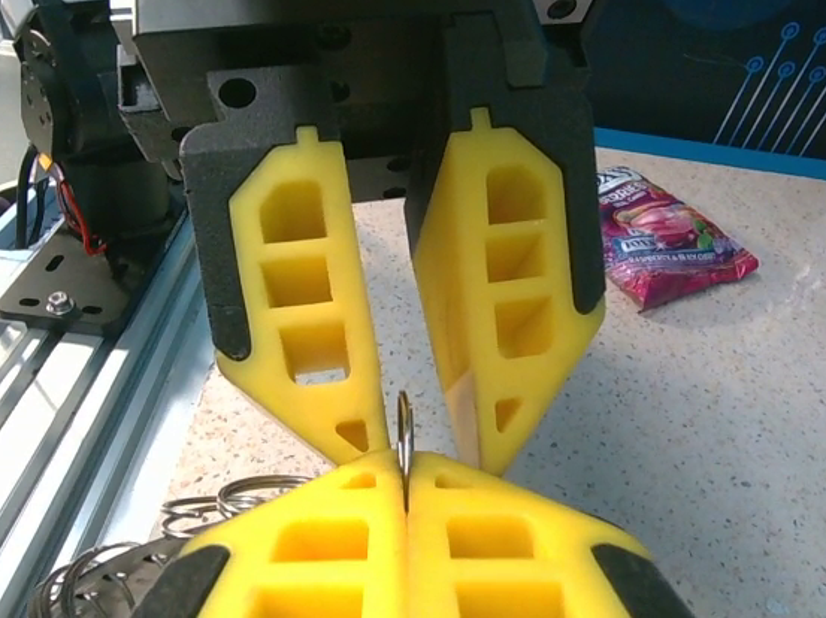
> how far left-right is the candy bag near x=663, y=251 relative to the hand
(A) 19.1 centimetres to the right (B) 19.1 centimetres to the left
A
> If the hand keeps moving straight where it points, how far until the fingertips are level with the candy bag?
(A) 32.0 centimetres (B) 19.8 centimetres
A
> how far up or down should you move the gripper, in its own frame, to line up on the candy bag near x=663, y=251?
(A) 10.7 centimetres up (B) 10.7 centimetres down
B
